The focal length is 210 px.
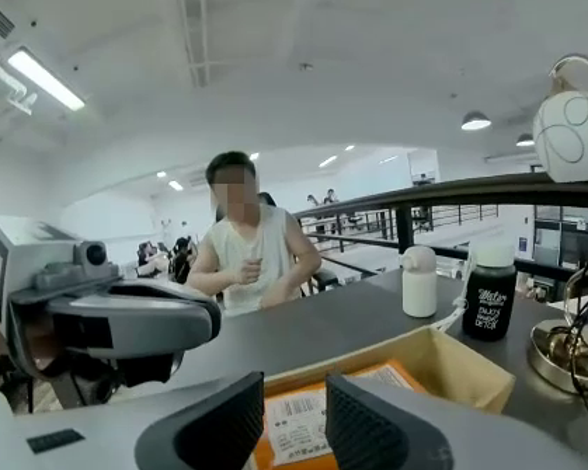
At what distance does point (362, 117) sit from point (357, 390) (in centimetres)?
412.4

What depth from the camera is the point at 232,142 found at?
10.537 feet

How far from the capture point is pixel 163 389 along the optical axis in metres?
0.279

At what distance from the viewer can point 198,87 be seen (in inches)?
112.85

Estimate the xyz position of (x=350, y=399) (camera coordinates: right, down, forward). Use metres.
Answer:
(0.024, 0.067, 0.070)

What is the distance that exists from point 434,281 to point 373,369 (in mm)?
266

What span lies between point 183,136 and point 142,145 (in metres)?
0.674

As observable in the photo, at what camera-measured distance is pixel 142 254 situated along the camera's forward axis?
13.267 ft

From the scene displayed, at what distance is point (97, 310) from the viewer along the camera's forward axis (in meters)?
0.090

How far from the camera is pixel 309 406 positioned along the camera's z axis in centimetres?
14.4

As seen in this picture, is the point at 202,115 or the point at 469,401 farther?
the point at 202,115

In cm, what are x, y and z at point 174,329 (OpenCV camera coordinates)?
(-6.7, 5.0, 10.0)

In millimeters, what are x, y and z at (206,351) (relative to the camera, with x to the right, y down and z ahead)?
(-187, 242, 387)

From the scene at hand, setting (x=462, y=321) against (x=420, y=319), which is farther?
(x=420, y=319)

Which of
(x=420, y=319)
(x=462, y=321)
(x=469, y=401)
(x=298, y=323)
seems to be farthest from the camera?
(x=298, y=323)

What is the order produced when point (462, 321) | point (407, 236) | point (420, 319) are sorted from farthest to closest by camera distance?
point (407, 236) > point (420, 319) > point (462, 321)

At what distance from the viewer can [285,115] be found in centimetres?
323.0

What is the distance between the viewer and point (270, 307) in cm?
57.2

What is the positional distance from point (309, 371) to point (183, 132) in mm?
3739

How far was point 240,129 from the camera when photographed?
3178 millimetres

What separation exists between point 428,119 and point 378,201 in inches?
161.38

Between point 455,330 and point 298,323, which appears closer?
point 455,330

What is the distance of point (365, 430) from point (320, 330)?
370 millimetres
